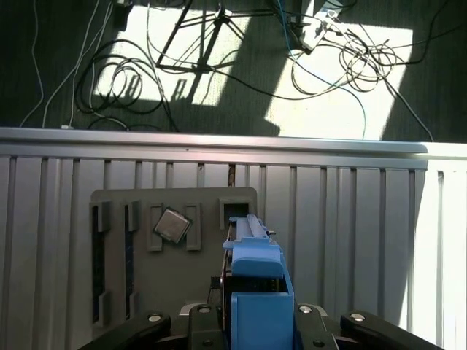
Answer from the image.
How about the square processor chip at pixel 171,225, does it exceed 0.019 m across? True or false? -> true
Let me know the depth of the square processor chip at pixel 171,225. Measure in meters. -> 0.347 m
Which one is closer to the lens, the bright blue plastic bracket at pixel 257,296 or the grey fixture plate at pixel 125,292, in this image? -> the bright blue plastic bracket
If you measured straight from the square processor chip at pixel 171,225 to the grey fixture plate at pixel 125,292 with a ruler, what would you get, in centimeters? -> 9.5 cm
